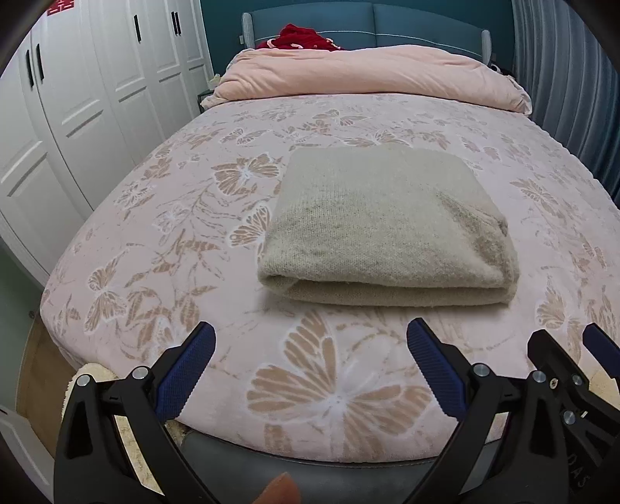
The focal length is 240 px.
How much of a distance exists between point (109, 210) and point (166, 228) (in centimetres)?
24.0

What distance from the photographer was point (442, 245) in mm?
179

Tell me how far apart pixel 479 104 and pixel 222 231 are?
1.379 m

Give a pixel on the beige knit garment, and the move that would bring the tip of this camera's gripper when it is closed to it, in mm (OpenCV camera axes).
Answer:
(384, 229), offset (62, -53, 61)

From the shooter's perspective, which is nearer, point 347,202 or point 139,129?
point 347,202

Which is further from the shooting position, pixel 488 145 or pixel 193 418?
pixel 488 145

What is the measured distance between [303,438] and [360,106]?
0.815 m

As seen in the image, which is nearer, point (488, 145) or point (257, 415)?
point (257, 415)

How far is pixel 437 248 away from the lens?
178 millimetres

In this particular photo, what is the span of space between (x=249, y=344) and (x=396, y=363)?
0.420 feet

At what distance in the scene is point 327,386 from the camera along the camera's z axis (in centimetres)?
16.9

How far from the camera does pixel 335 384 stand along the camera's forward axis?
169mm

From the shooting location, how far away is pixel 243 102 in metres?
0.844

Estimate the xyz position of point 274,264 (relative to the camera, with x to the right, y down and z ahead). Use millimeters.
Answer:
(-27, 10, 185)

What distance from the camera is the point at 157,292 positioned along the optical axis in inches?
9.21

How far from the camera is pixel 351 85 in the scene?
797 mm

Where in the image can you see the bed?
(162,248)

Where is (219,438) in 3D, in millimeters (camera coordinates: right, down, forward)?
(-80, 165, 152)

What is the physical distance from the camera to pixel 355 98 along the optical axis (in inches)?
29.18
